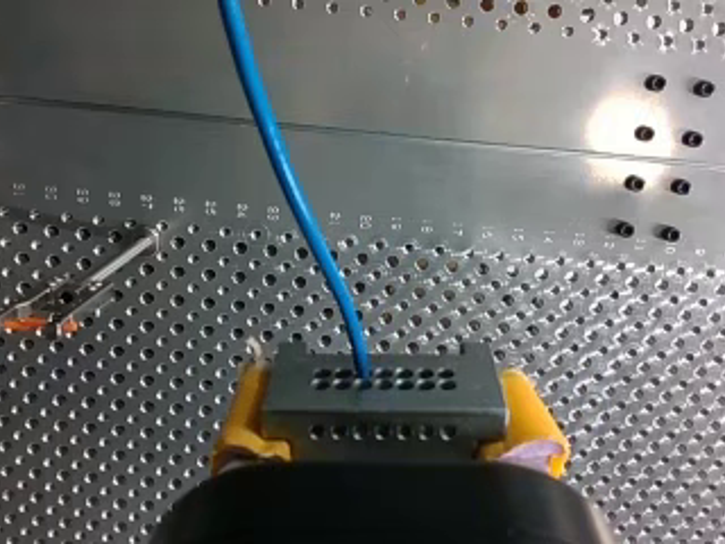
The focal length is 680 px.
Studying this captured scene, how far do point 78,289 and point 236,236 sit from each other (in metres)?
0.130

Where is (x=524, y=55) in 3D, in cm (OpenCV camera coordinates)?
(9.7, -13.0, 41.3)

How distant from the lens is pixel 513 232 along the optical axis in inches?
17.44

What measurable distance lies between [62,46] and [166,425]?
10.03 inches

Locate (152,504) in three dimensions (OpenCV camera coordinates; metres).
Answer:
(-0.155, 0.172, 0.506)

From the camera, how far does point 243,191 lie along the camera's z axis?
437mm

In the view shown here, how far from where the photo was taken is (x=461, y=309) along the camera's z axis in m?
0.461

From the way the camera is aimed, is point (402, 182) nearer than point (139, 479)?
Yes

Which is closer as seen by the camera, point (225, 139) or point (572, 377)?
point (225, 139)

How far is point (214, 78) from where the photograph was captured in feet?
1.371

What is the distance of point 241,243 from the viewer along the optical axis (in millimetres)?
453

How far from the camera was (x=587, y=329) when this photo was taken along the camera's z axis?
1.515ft

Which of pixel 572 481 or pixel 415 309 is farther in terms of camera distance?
pixel 572 481

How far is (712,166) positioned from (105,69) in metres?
0.379

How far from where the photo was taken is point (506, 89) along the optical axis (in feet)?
1.371

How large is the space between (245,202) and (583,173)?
21.5 centimetres

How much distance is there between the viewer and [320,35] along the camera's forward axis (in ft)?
1.347
